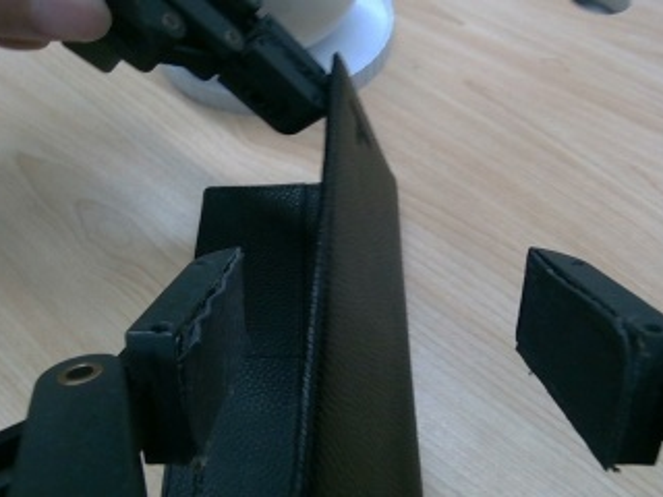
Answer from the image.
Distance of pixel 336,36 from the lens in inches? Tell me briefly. The z-distance from the camera to pixel 336,36 is 11.8 inches.
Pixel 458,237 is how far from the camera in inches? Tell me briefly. From the lens, pixel 458,237 is about 9.5 inches away.
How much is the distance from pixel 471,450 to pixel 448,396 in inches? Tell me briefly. The distance from pixel 471,450 to pixel 448,396 is 0.9 inches.
